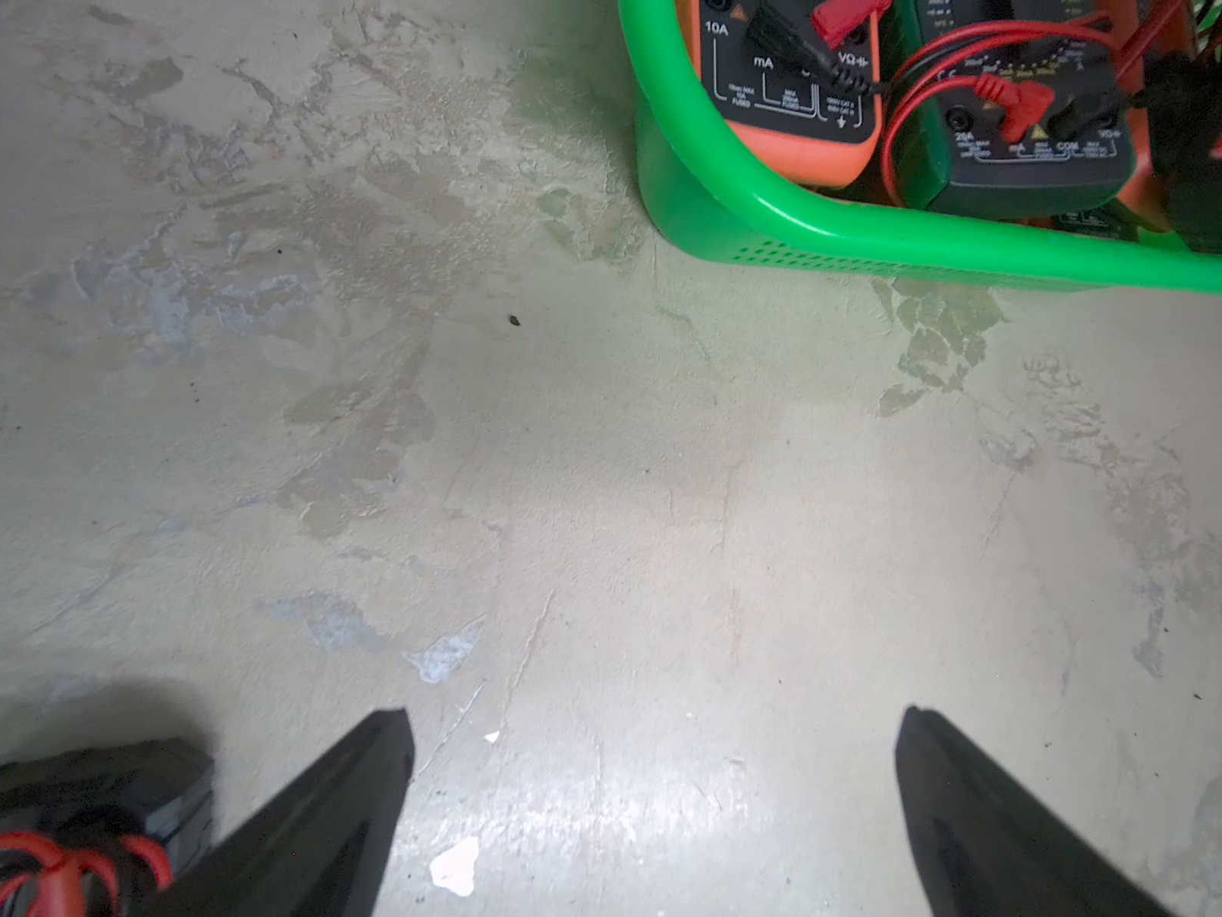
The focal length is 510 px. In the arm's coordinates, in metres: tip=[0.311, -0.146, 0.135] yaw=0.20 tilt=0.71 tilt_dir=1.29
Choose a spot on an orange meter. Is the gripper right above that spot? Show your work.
Orange meter: at (810, 131)
Spot straight below the gripper: (553, 629)
Offset right in the picture ~ 0.067 m
Offset up in the picture ~ 0.159 m
Picture right, in the arm's axes = (cos(yaw), sin(yaw)) = (cos(0.20), sin(0.20)) = (0.980, 0.199)
Picture up, in the arm's axes = (-sin(yaw), cos(yaw)) = (-0.199, 0.980)
Move = offset right * picture right + offset up * picture up = 0.067 * (0.980, 0.199) + 0.159 * (-0.199, 0.980) = (0.034, 0.169) m
Target = tip + move = (0.311, -0.146) + (0.034, 0.169) = (0.345, 0.023) m
Distance to move = sqrt(0.034**2 + 0.169**2) = 0.172 m
Lined up (within 0.02 m)? 0.172 >= 0.02, so no
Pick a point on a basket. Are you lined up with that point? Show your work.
Basket: at (917, 243)
Spot straight below the gripper: (553, 629)
Offset right in the picture ~ 0.095 m
Offset up in the picture ~ 0.120 m
Picture right, in the arm's axes = (cos(yaw), sin(yaw)) = (cos(0.20), sin(0.20)) = (0.980, 0.199)
Picture up, in the arm's axes = (-sin(yaw), cos(yaw)) = (-0.199, 0.980)
Move = offset right * picture right + offset up * picture up = 0.095 * (0.980, 0.199) + 0.120 * (-0.199, 0.980) = (0.069, 0.137) m
Target = tip + move = (0.311, -0.146) + (0.069, 0.137) = (0.380, -0.009) m
Distance to move = sqrt(0.069**2 + 0.137**2) = 0.153 m
Lined up (within 0.02 m)? 0.153 >= 0.02, so no
